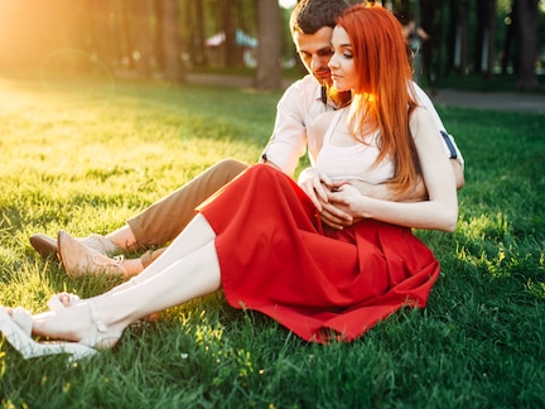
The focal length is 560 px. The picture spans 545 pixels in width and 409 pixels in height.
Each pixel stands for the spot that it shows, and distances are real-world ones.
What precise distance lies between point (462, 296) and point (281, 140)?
155 centimetres

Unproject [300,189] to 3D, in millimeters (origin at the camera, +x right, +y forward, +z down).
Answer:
(142, 2804, -74)

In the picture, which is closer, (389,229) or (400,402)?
(400,402)

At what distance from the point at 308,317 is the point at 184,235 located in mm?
669

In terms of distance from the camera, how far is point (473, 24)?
62.7 metres

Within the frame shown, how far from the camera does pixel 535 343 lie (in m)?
2.57

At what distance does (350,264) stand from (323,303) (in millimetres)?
221

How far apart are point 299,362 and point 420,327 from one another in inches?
26.3

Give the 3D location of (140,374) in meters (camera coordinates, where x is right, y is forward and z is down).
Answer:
(-0.51, 2.19, 0.66)

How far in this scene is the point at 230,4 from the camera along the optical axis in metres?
35.6

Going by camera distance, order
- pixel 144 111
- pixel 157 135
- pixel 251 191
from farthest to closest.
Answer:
pixel 144 111
pixel 157 135
pixel 251 191

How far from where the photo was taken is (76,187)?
5.08 m

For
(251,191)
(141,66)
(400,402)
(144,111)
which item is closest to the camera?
(400,402)

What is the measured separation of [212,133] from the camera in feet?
28.5

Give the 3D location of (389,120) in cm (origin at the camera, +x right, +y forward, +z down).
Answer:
(59, 279, -42)

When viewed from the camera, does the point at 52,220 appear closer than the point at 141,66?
Yes

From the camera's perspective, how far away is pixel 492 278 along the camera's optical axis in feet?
10.9

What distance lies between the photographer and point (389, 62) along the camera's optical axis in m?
2.77

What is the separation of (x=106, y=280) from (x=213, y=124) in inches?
271

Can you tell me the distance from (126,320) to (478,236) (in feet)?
9.10

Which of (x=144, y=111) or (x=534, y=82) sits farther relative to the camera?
(x=534, y=82)

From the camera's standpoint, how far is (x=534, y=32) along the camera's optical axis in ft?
63.4

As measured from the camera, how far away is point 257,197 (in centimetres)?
249
